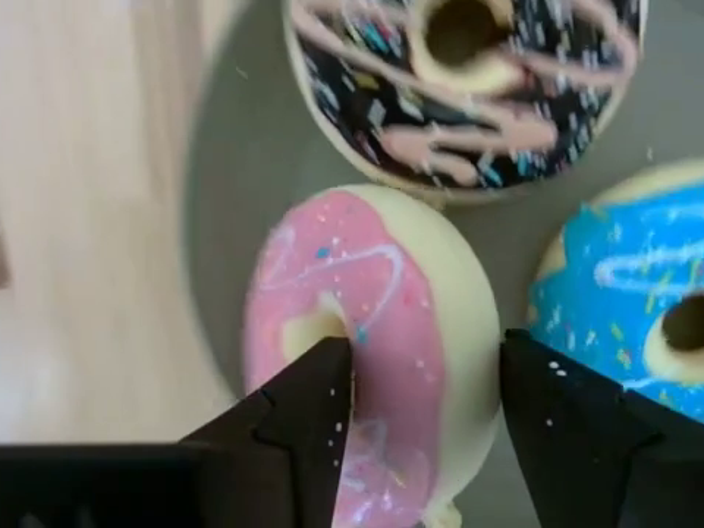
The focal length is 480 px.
The spot at column 688, row 175 and the spot at column 521, row 317: which of them is farther from the lens?
A. the spot at column 688, row 175
B. the spot at column 521, row 317
Answer: B
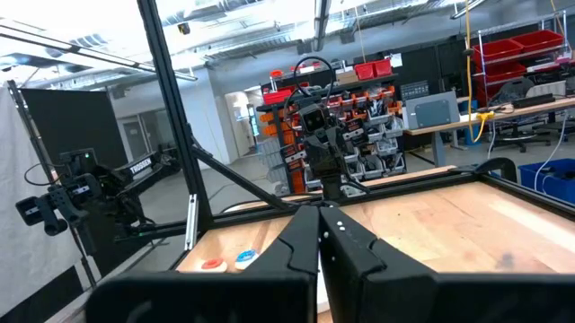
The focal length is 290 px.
The spot at column 317, row 197 and the spot at column 357, row 29: which of them is farther from the lens?
A. the spot at column 357, row 29
B. the spot at column 317, row 197
Answer: A
